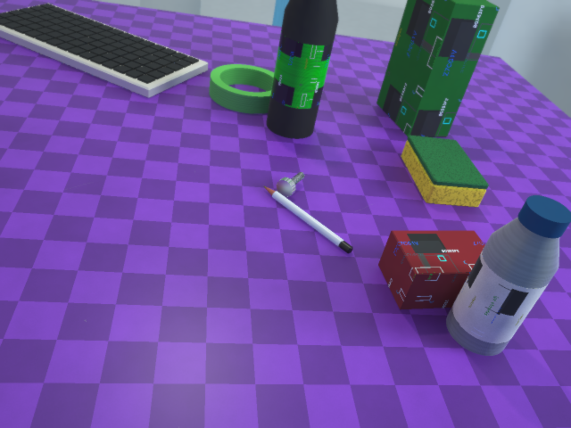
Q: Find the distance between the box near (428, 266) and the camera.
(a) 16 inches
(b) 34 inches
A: (a)
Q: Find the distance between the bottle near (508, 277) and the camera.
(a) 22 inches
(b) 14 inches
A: (b)
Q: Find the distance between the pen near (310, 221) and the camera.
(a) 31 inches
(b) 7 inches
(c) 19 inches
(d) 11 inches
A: (c)
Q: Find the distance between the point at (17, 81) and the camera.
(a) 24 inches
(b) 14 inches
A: (a)
